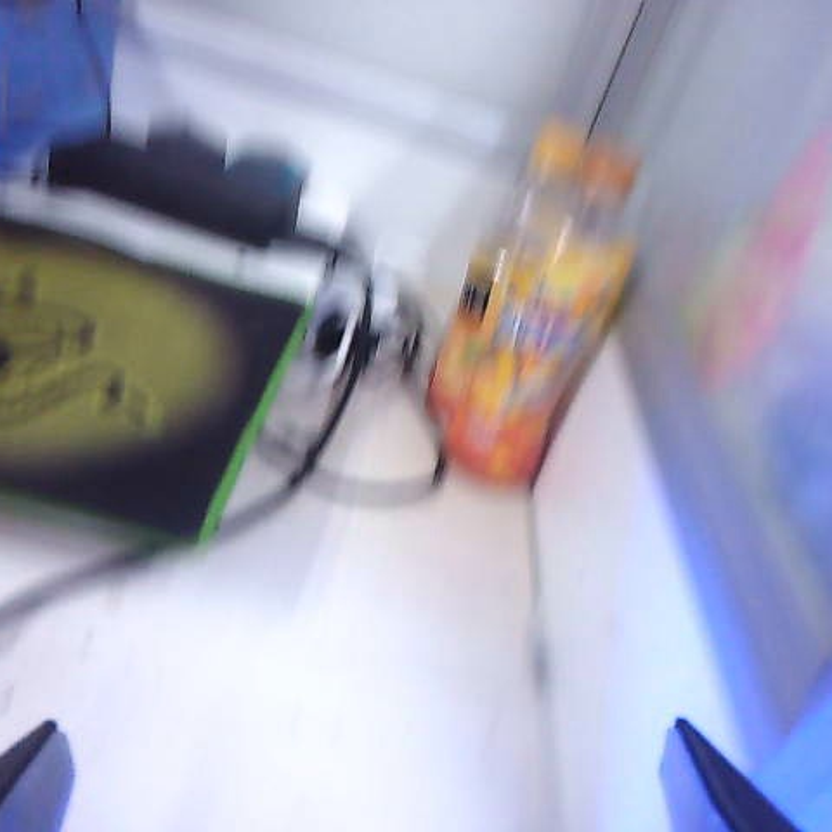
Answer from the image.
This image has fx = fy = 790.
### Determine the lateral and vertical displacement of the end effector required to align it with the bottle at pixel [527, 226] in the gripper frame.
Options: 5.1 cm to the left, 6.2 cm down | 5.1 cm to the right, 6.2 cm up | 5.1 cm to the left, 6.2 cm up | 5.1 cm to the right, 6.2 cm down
5.1 cm to the right, 6.2 cm down

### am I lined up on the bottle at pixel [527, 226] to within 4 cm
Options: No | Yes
No

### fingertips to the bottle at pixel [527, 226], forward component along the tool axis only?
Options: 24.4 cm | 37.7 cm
37.7 cm

